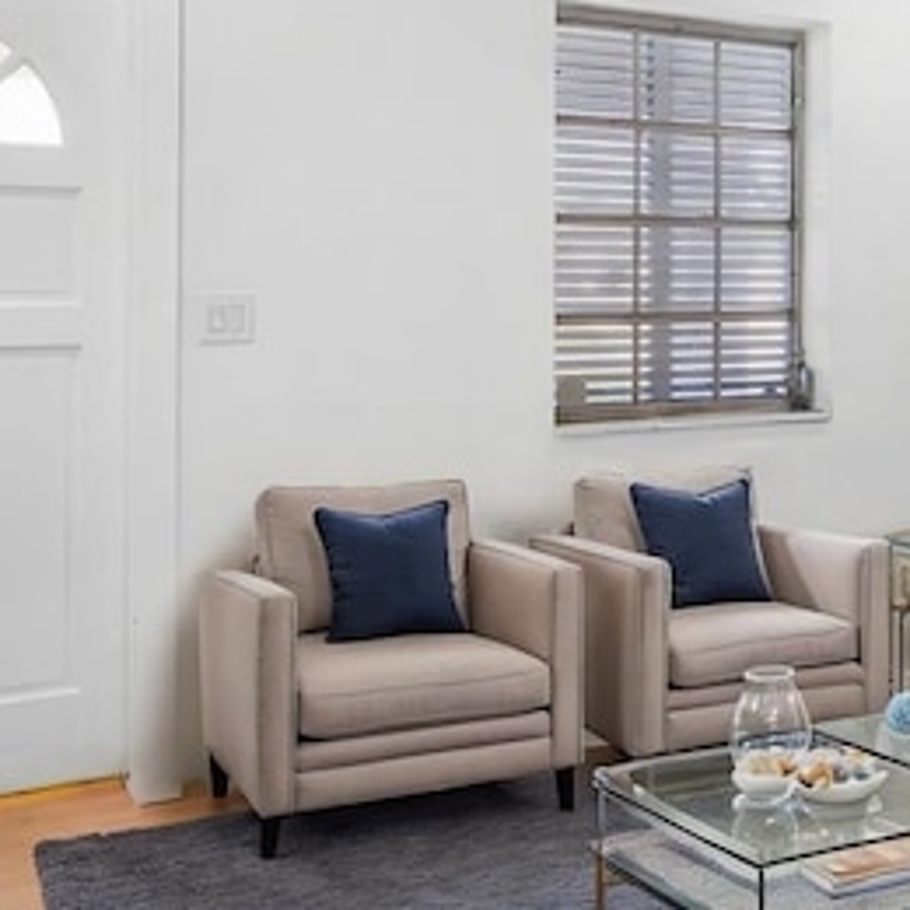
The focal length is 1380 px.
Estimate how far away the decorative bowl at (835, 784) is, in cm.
258.4
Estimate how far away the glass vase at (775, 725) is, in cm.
265.4
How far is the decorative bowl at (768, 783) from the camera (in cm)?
260.4
